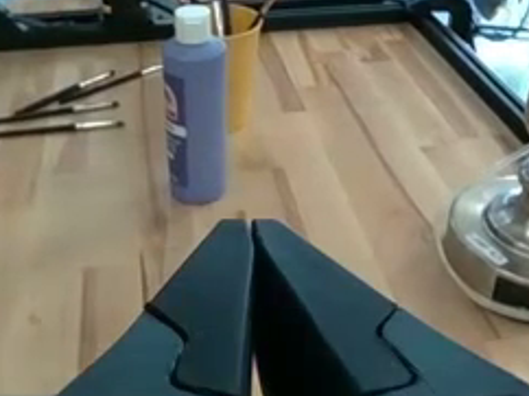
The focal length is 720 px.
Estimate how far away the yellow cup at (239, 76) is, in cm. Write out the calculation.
Physical span ~ 11.8 cm
Opposite edges: (236, 130), (245, 8)
Span in the image = sqrt((245 - 236)**2 + (130 - 8)**2) = 122 px
Distance = focal length * physical span / span in the image = 720 * 11.8 / 122 = 69.6 cm
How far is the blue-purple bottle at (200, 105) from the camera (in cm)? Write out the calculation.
Physical span ~ 4.7 cm
Opposite edges: (167, 105), (226, 105)
Span in the image = 226 - 167 = 59 px
Distance = focal length * physical span / span in the image = 720 * 4.7 / 59 = 57.4 cm
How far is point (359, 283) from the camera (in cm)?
8.2
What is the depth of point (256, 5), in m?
0.93
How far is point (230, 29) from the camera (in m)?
0.69
